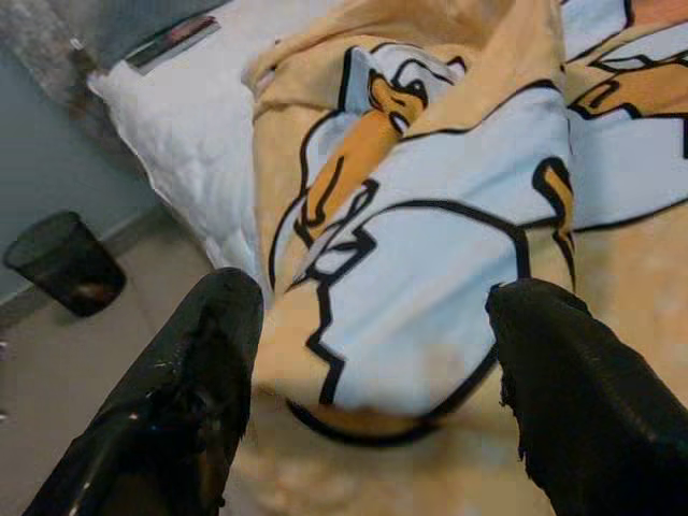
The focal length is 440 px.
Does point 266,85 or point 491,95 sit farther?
point 266,85

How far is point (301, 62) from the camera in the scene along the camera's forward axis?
388 mm

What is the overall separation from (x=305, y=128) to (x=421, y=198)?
0.17 metres

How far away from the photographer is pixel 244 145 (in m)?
0.50

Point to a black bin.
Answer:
(65, 261)

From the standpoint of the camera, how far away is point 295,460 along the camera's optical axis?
8.04 inches

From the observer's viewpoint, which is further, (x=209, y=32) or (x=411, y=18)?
(x=209, y=32)

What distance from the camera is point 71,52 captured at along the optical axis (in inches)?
41.76

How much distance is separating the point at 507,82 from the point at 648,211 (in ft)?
0.34

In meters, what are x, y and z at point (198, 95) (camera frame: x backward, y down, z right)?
(-0.680, -0.250, -0.227)

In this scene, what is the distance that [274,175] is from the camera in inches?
13.87

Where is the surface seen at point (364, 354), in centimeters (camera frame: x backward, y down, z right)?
(-17.4, 4.0, 0.9)

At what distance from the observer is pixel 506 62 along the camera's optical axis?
0.880ft

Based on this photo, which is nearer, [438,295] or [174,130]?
[438,295]

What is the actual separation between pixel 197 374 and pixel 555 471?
2.45 inches

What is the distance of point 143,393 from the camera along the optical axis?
0.06m

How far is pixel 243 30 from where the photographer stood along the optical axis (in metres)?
0.85

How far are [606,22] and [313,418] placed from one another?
40.3 cm
